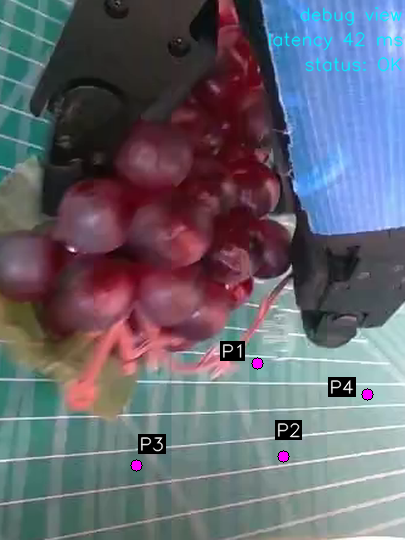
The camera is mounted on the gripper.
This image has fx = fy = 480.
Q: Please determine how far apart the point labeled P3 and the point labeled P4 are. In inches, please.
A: about 5.0 inches
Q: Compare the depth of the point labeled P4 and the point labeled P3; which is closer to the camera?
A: the point labeled P3
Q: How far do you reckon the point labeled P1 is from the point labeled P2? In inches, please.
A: about 1.4 inches
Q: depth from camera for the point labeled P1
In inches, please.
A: about 7.4 inches
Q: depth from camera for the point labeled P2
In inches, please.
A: about 7.4 inches
